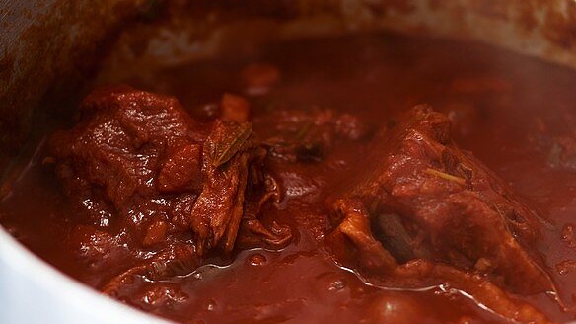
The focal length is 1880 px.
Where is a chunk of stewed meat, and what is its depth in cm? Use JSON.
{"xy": [166, 175], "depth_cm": 58.9}
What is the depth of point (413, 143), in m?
0.57
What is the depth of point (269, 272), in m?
0.56
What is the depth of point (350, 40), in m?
0.68
